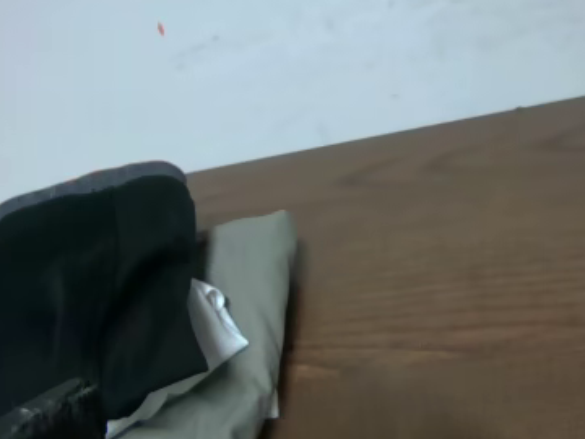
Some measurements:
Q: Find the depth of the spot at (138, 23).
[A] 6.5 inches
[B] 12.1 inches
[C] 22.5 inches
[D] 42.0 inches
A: C
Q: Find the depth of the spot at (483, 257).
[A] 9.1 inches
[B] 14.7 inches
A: B
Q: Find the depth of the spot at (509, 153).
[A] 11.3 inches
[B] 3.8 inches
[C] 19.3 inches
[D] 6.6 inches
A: C
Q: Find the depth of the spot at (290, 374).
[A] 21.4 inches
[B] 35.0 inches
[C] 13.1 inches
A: C
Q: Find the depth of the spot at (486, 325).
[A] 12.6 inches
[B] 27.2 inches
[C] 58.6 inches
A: A
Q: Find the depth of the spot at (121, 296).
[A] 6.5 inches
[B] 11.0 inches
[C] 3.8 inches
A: B
